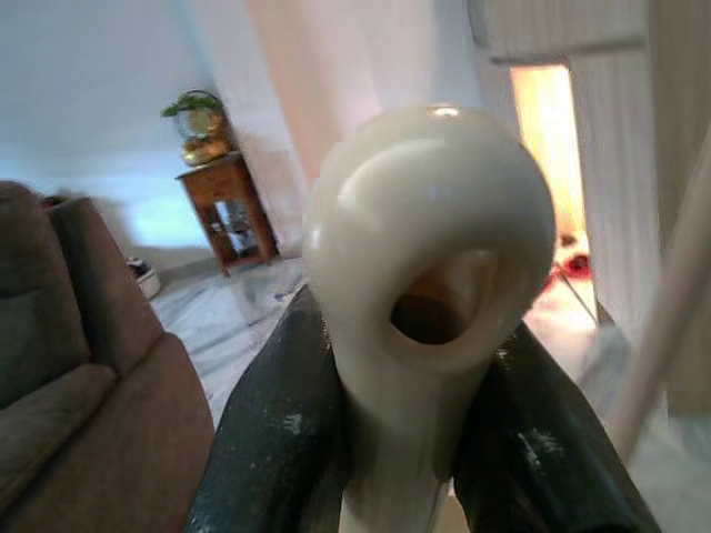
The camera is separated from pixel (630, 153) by 86.8 cm.
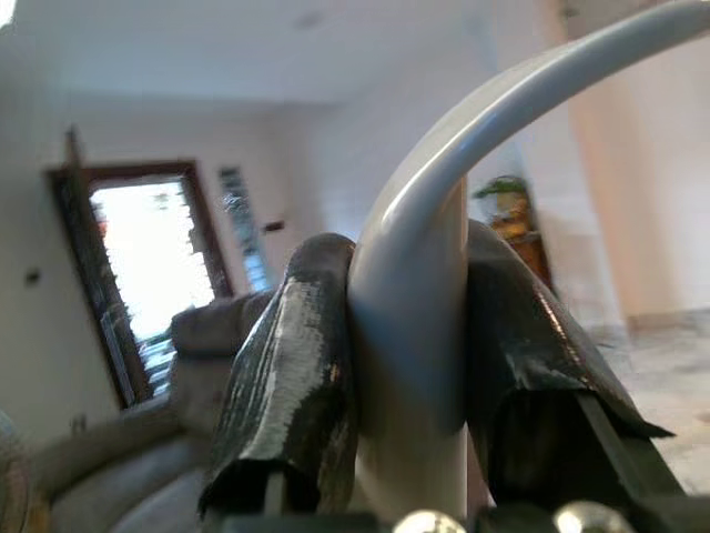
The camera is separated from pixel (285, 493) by 6.7 cm.
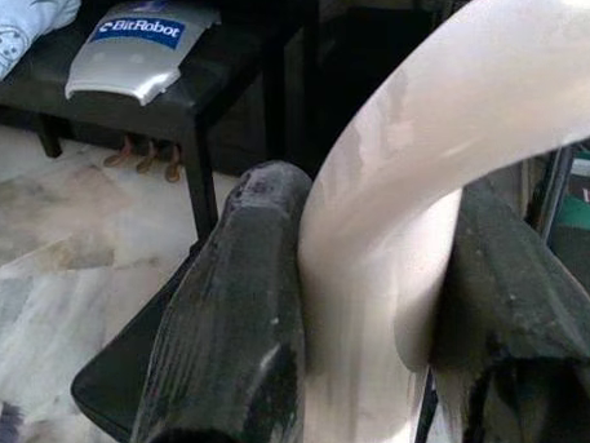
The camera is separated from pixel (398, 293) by 6.7 cm.
